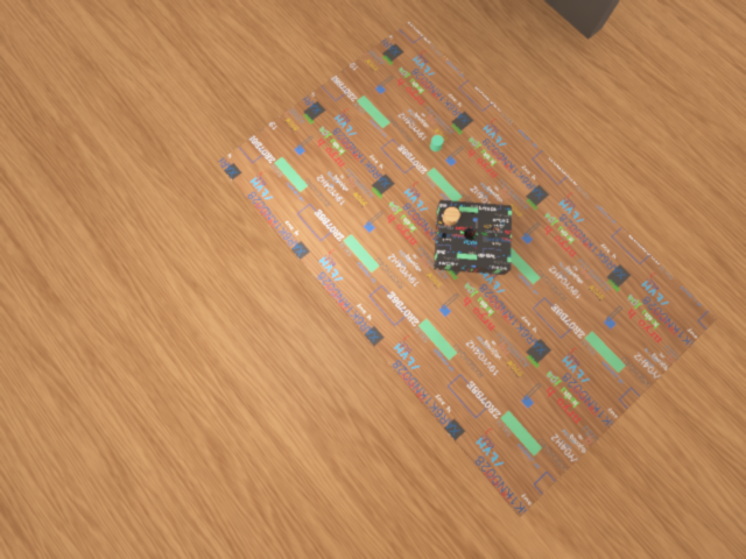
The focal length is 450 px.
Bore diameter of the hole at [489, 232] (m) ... 0.035 m
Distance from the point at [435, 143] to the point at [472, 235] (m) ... 0.269 m
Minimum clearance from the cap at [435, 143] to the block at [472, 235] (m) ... 0.163 m
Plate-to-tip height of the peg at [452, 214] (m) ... 0.026 m
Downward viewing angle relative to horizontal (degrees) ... 77°
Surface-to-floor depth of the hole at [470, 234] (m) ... 0.044 m
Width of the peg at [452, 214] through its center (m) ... 0.038 m
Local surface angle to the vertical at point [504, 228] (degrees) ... 90°
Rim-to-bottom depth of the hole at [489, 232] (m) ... 0.007 m
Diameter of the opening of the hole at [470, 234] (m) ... 0.033 m
